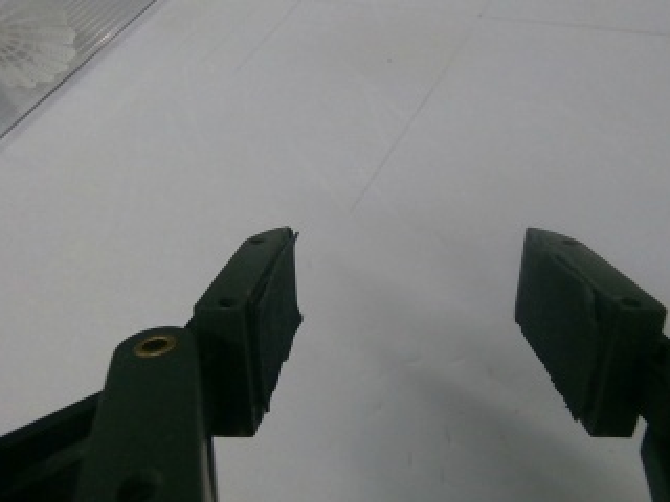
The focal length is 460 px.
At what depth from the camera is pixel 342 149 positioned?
0.680 ft

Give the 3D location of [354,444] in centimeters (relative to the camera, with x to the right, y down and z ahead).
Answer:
(0.6, 5.9, 13.8)

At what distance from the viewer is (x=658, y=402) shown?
0.210 ft

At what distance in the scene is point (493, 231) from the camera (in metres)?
0.163

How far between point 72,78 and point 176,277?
205mm

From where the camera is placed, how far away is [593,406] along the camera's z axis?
0.239 ft

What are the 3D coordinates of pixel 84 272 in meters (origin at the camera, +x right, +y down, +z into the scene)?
(-0.111, 0.010, 0.213)

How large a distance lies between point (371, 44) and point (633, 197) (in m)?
0.155

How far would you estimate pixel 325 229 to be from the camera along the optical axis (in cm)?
18.6

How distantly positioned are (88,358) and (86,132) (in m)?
0.150

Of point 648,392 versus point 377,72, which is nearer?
point 648,392

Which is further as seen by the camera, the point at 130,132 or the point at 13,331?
the point at 130,132

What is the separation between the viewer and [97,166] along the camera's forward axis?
25.4 cm

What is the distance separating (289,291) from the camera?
0.095 m

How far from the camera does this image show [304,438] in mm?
144

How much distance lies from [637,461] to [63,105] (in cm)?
34.3

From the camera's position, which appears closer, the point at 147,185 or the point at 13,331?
the point at 13,331
